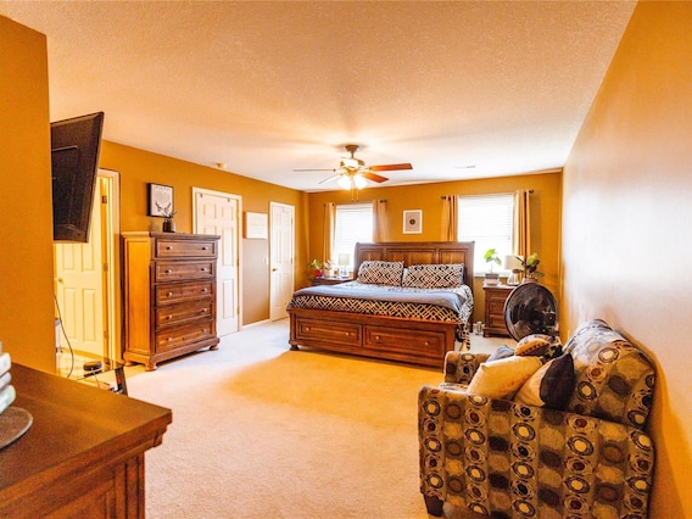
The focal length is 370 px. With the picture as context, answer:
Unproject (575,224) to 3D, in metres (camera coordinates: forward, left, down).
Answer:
(3.58, -2.22, -0.34)

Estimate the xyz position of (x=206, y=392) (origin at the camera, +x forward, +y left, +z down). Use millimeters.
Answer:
(3118, 1199, 1145)

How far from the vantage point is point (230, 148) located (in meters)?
4.02

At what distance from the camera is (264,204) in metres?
6.06

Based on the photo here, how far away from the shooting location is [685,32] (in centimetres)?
120

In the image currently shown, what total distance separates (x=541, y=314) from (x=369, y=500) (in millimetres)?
1782

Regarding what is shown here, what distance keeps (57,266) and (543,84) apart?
5142mm

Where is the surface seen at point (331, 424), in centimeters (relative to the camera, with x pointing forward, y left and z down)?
(259, 10, 117)

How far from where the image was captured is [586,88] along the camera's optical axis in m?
2.53

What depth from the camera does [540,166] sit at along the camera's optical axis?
494 centimetres

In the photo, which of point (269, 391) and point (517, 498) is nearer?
point (517, 498)

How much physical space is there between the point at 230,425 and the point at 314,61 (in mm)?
2449

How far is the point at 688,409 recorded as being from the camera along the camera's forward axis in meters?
1.14

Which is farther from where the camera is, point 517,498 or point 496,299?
point 496,299

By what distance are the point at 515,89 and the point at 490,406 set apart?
213cm

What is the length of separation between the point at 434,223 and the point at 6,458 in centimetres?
598

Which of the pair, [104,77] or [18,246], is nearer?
[18,246]

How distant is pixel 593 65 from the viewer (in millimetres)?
2224

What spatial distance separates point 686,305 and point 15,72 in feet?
9.70

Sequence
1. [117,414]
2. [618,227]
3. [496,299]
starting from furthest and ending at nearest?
[496,299] → [618,227] → [117,414]

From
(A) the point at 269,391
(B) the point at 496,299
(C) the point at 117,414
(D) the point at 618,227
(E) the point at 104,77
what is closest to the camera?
(C) the point at 117,414

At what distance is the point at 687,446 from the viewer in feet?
3.73

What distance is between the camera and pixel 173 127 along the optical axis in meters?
3.31
